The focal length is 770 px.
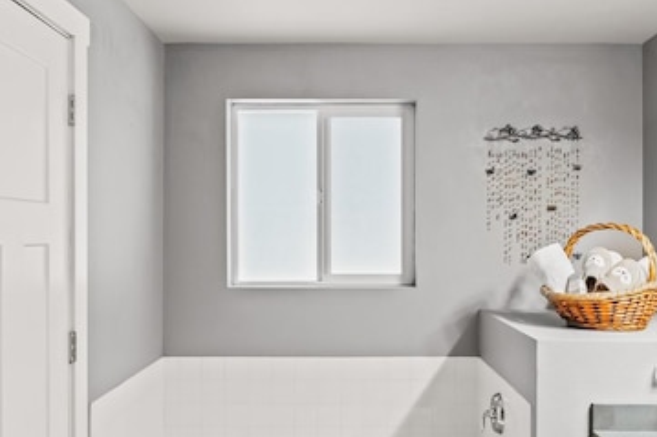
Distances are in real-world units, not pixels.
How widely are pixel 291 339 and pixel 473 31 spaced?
1.70 metres

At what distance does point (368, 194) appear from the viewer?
3897 mm

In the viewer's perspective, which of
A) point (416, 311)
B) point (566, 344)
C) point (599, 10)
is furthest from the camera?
point (416, 311)

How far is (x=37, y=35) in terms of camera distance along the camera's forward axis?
2.43 metres

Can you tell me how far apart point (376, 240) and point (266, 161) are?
68 centimetres

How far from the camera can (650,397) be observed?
259 cm

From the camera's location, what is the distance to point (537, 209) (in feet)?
12.2

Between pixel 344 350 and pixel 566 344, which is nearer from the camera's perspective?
pixel 566 344

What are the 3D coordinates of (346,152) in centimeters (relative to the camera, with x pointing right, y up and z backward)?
(10, 33, -391)

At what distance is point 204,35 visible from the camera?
12.2ft

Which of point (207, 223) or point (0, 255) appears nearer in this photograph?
point (0, 255)

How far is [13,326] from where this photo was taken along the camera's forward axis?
2.25 meters

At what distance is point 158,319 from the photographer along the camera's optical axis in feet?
12.4

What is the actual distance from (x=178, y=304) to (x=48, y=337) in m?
1.40

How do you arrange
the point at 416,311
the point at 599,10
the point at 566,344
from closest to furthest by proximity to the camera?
1. the point at 566,344
2. the point at 599,10
3. the point at 416,311

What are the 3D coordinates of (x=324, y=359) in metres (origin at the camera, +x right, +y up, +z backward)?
(-0.01, -0.69, -3.78)

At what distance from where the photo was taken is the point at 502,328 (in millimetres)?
3184

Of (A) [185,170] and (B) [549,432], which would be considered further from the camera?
(A) [185,170]

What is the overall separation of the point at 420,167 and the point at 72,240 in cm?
174

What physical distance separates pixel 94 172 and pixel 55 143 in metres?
0.34

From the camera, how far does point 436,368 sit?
3743mm

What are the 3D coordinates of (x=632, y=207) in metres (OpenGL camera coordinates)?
(1.51, 0.06, -3.71)

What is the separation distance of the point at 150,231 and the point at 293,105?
929 millimetres
